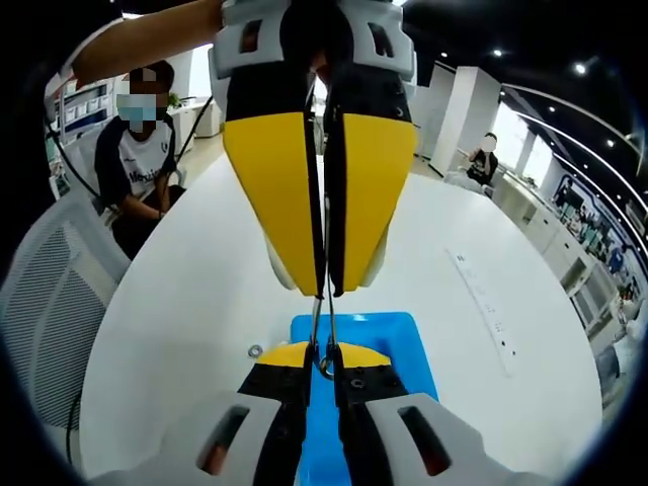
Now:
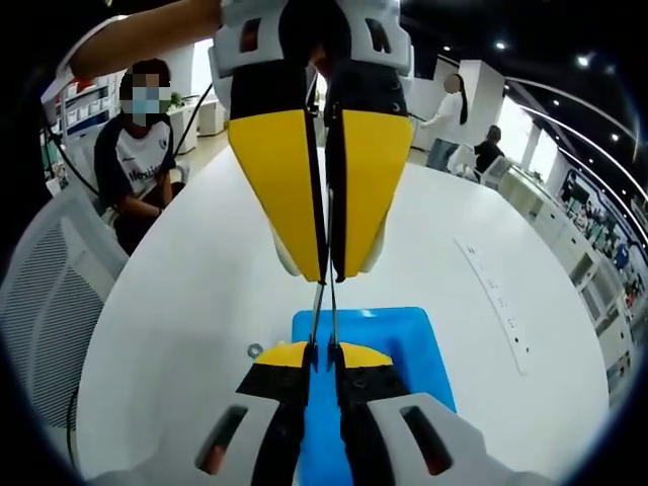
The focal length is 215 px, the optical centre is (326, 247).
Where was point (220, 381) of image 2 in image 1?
[221, 379]
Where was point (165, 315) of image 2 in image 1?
[167, 317]
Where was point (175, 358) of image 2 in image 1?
[178, 358]
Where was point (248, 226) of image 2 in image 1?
[246, 233]
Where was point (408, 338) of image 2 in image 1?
[395, 340]
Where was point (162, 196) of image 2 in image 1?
[160, 200]
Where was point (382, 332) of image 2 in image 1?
[372, 334]
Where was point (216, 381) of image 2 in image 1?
[217, 379]
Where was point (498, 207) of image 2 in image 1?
[490, 214]
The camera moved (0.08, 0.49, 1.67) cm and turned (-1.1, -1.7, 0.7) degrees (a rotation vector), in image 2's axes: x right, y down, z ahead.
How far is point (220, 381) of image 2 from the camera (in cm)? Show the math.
In image 1: (221, 379)
Lens distortion: too large to triangulate
Estimated depth ~ 15.0 cm
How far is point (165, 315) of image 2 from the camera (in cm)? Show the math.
In image 1: (167, 317)
Lens distortion: too large to triangulate
Estimated depth ~ 18.3 cm
